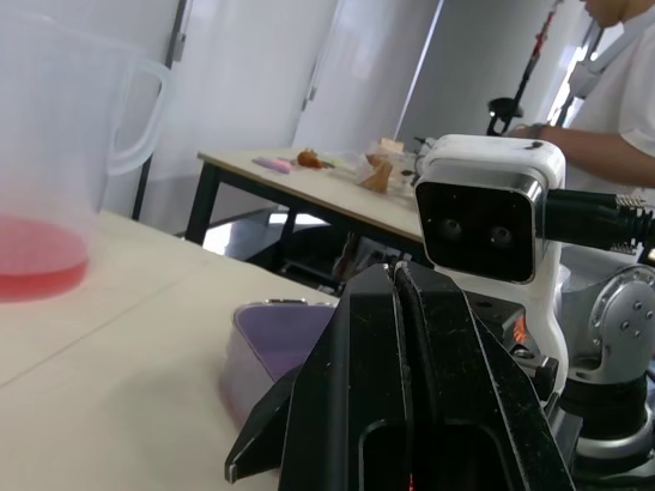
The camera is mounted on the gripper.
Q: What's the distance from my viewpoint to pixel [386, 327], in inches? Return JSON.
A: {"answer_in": 2.7}
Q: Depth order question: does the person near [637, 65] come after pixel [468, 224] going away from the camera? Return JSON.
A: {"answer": true}
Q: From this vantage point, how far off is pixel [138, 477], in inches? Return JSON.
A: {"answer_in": 12.2}
